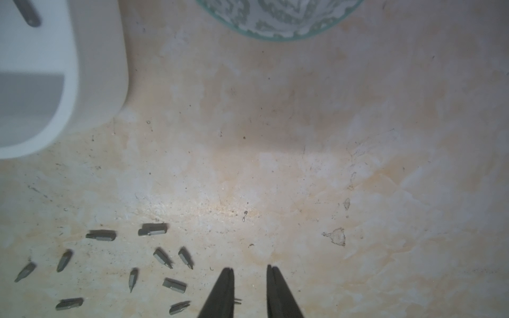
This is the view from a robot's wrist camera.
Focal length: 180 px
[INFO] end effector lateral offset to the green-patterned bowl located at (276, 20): 0.4in to the right
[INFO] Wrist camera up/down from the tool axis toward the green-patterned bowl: Up
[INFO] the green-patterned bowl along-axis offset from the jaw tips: 3.5in
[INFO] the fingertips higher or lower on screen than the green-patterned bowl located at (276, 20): Lower
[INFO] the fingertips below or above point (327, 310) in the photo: Above
